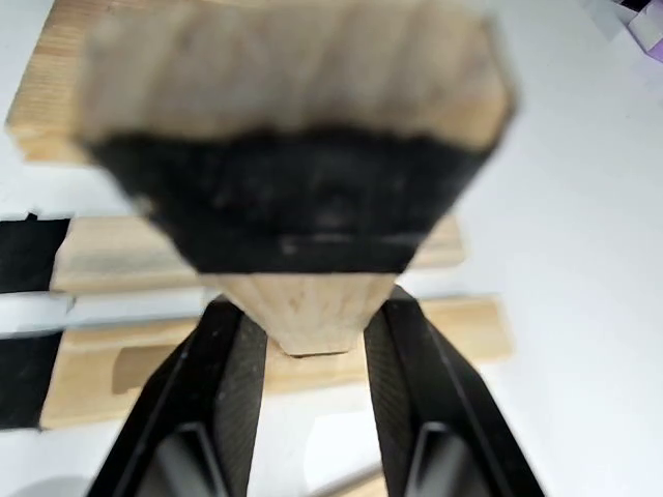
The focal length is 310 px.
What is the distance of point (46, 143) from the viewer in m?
0.152

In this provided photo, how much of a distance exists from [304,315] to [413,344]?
0.023m

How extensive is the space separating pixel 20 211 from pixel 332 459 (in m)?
0.182

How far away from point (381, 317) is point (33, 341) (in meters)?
0.143

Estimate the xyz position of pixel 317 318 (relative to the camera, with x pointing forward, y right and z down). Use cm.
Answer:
(6.7, -0.2, 1.1)

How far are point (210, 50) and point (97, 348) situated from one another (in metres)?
0.134

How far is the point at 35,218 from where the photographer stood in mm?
148

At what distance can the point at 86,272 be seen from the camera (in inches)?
5.16

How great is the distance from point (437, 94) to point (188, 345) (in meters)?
0.062

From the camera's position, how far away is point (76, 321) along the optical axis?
0.439 feet

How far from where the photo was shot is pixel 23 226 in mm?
143

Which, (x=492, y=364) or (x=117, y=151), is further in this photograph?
(x=492, y=364)

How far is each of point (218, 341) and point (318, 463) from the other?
9.6 centimetres

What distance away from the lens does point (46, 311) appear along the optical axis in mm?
132

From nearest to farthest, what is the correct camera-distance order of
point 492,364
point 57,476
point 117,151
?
point 117,151 → point 57,476 → point 492,364

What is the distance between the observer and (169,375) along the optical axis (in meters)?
0.062

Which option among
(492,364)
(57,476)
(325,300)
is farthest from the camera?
(492,364)

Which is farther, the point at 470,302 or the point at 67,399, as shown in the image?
the point at 470,302

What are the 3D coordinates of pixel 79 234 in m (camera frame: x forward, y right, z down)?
(0.137, -0.107, -0.014)

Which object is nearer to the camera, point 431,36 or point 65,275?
point 431,36

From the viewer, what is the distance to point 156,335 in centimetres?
13.2

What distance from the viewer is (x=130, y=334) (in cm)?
13.1

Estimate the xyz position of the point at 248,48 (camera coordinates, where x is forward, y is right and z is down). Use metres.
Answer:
(0.032, -0.008, -0.022)
